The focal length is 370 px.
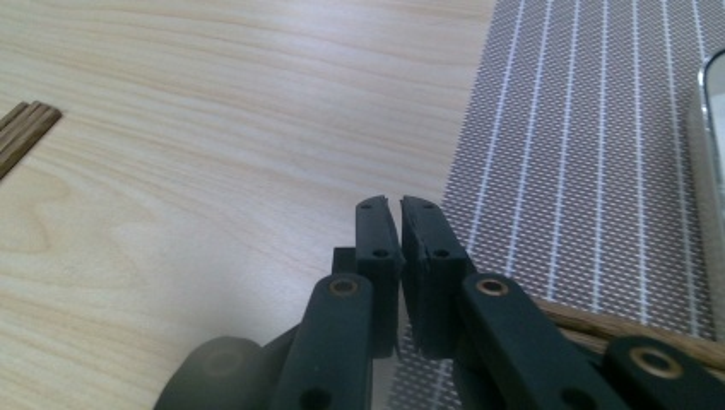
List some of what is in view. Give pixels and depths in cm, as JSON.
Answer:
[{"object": "single brown chopstick", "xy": [599, 327], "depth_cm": 7.0}, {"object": "striped placemat", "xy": [580, 154], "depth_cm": 13.5}]

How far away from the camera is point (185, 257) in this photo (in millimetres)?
126

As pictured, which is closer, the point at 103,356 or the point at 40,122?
the point at 103,356

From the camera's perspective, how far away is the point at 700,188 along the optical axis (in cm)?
11.8

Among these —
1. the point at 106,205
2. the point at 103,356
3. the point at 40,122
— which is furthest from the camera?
the point at 40,122

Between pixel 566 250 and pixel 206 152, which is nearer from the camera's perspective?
pixel 566 250

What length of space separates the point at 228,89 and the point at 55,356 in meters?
0.12

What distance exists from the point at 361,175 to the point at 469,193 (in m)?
0.04

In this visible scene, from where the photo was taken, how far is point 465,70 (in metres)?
0.16

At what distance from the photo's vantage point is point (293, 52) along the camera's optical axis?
6.94 inches

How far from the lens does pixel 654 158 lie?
0.433 ft

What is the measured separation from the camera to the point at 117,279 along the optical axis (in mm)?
124

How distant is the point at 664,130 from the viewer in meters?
0.14

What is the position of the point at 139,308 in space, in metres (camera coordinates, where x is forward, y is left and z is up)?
(0.118, 0.071, -0.033)

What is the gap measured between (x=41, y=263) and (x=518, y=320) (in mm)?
153

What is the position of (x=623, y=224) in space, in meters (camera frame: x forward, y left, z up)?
(0.120, -0.085, -0.007)

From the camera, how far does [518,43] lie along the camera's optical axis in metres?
0.17

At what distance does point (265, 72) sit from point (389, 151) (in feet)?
0.24
